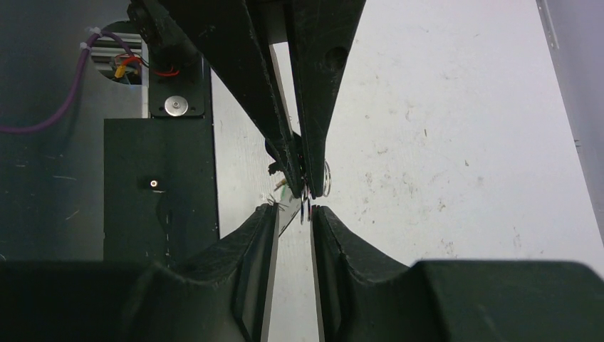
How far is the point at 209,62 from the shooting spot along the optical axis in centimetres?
9.3

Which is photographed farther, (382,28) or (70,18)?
(382,28)

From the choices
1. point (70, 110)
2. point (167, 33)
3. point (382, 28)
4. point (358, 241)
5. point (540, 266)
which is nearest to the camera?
point (540, 266)

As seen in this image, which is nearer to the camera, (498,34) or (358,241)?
(358,241)

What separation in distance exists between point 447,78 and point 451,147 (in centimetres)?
13.3

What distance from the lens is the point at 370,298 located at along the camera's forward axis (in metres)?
0.046

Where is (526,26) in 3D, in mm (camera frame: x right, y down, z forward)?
(487, -309, 656)

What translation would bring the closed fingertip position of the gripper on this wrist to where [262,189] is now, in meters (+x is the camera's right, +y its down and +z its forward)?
(-0.049, 0.008, 0.279)

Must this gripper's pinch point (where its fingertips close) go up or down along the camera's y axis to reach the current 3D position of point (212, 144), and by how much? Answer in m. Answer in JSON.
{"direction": "up", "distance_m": 0.054}

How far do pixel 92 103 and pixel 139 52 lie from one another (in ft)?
0.300

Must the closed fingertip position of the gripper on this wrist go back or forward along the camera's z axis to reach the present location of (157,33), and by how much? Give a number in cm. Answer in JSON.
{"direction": "forward", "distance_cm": 17.6}

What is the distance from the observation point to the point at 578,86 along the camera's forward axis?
64.8cm

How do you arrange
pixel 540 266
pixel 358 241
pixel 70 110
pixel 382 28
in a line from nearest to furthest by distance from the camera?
1. pixel 540 266
2. pixel 358 241
3. pixel 70 110
4. pixel 382 28

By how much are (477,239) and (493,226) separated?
44mm

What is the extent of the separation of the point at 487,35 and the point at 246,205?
58.8 cm

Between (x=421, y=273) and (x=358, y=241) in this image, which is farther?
(x=358, y=241)

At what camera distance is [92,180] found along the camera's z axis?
1.221 ft

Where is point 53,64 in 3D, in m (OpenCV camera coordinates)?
(-0.312, -0.135, 0.388)

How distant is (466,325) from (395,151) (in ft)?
1.619

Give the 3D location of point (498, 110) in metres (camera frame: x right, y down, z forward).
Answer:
(0.378, -0.113, 0.582)

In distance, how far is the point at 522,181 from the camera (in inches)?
22.14

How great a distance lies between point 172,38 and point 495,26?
0.634 metres

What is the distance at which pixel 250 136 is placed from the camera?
439mm

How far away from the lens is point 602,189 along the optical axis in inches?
24.19

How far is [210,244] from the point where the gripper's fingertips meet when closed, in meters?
0.280

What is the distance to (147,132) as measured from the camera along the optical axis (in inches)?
15.72

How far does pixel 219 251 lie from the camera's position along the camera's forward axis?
0.278 feet
